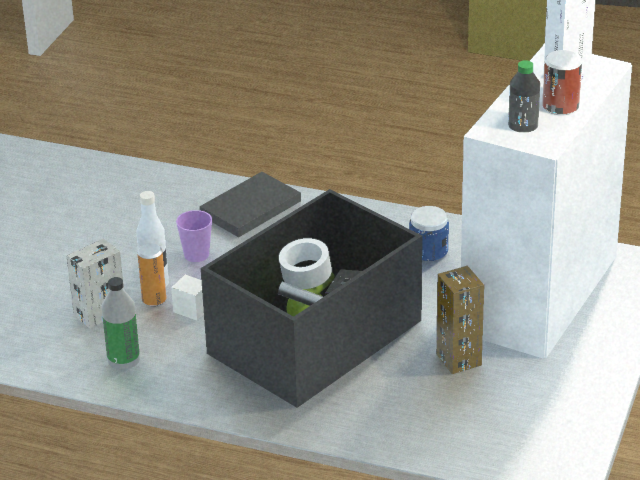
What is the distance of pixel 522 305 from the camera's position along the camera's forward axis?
389.3 centimetres

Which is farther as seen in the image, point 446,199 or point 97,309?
point 446,199

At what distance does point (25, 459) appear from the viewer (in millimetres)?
5125

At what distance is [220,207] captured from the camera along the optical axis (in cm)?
437.1

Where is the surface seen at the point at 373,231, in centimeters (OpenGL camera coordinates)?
(11.2, 1.8, -401.9)

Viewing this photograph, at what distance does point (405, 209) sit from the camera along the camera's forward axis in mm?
4394

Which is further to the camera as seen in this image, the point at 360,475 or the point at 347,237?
the point at 360,475

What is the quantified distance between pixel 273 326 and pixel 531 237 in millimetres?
538

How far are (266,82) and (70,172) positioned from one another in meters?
2.219

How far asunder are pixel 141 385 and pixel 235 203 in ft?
2.086

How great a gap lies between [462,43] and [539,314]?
10.257ft

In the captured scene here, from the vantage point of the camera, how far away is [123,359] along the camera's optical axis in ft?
12.893

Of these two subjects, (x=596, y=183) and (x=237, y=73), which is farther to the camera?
(x=237, y=73)

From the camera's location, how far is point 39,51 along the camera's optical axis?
6.870 metres

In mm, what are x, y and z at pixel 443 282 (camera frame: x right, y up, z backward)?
(246, -85, -3822)

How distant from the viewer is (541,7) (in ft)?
21.753

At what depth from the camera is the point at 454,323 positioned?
3832 mm

